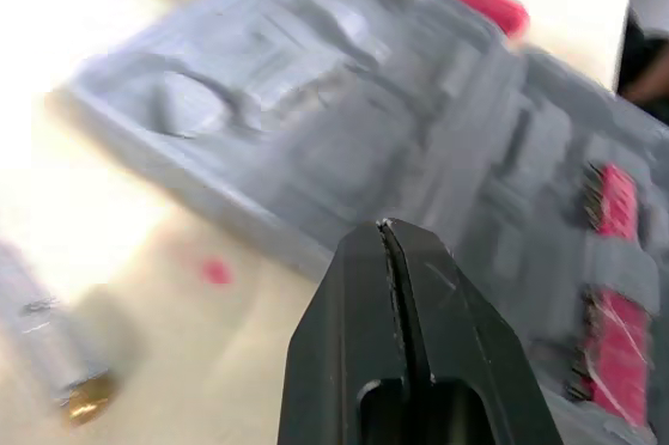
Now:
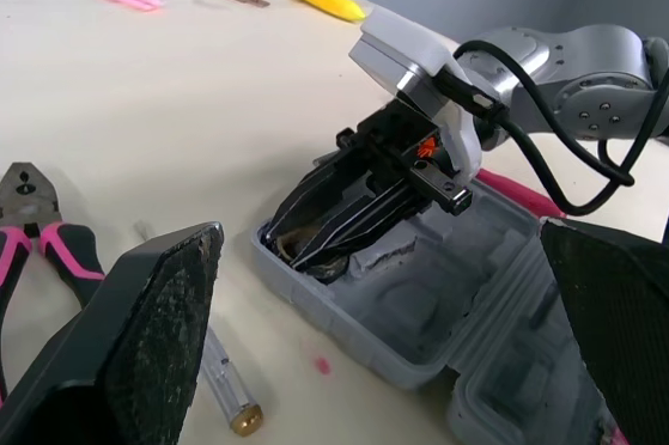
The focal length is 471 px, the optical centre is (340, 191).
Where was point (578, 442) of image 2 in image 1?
[564, 321]
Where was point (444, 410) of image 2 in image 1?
hidden
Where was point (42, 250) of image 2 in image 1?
out of view
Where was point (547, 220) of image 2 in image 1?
on the gripper
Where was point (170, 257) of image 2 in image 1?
on the gripper
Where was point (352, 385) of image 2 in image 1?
[265, 293]
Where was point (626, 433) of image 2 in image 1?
on the gripper
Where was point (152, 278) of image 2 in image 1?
on the gripper
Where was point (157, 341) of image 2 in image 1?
on the gripper
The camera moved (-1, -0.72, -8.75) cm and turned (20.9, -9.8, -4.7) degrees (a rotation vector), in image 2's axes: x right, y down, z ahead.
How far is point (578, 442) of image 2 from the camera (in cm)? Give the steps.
Same point in image 1: (564, 321)
Lens distortion: small
Without the rotation = (564, 321) rotated by (-20.9, 9.8, 4.7) degrees = (715, 601)
Shift in y = 601 - 442 = 159 px
Pixels from centre = 601 - 191 = 410 px
Depth = (focal length * move down - pixels from centre * move ahead) / shift = (471 * (-0.72) - 410 * (-8.75)) / 159 = (-339.12 - (-3587.5)) / 159 = 3248.38 / 159 = 20.4 cm
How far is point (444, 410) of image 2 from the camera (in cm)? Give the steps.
Same point in image 1: hidden, so can't triangulate
Estimated depth ≈ 21.8 cm
